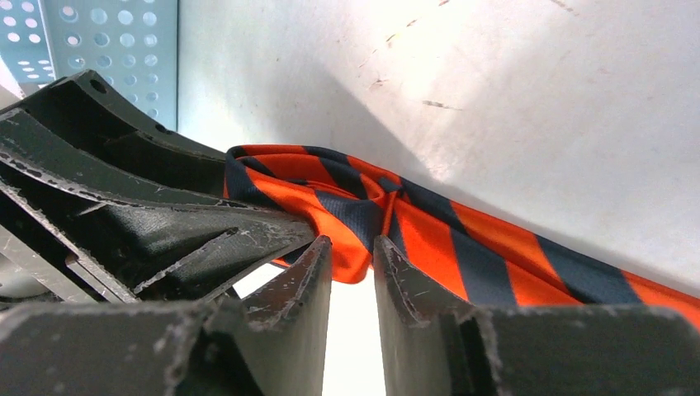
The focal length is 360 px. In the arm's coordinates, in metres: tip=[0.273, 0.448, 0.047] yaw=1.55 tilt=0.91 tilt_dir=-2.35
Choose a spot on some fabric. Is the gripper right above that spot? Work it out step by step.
Fabric: pixel (499, 266)
Spot straight below the gripper: (363, 235)
Gap right in the picture ≈ 0.052 m
Gap up in the picture ≈ -0.005 m
Picture right, in the arm's axes = (cos(yaw), sin(yaw)) = (cos(1.55), sin(1.55)) = (0.021, 1.000)
Picture up, in the arm's axes = (-sin(yaw), cos(yaw)) = (-1.000, 0.021)
Move = gap right × picture right + gap up × picture up = 0.052 × (0.021, 1.000) + (-0.005) × (-1.000, 0.021) = (0.006, 0.052) m
New position = tip + move = (0.273, 0.448) + (0.006, 0.052) = (0.279, 0.500) m
Length of the move = √(0.006² + 0.052²) = 0.052 m
Lined up (within 0.02 m)? 0.052 ≥ 0.02, so no
